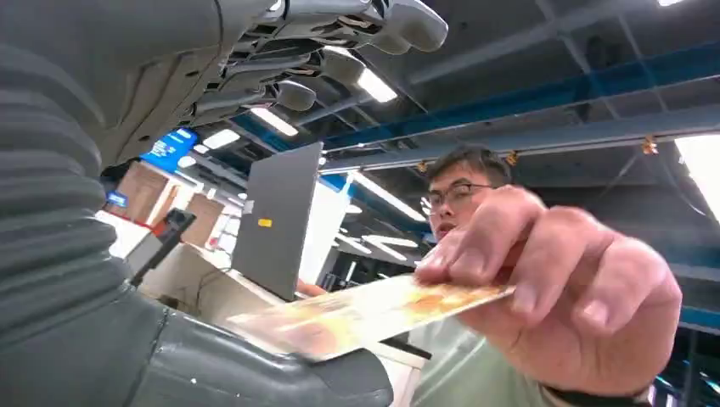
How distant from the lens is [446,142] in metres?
2.973

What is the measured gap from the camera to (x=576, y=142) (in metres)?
2.128
